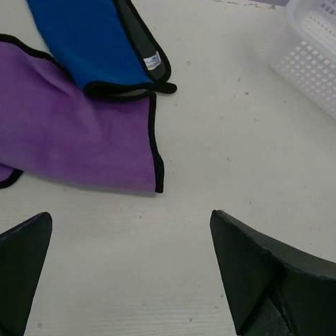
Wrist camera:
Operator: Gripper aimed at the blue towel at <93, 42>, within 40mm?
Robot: no
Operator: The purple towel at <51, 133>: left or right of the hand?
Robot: left
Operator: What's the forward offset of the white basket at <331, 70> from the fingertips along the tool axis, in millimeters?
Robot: 278
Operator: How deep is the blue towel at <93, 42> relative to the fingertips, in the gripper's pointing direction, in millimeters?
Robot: 331
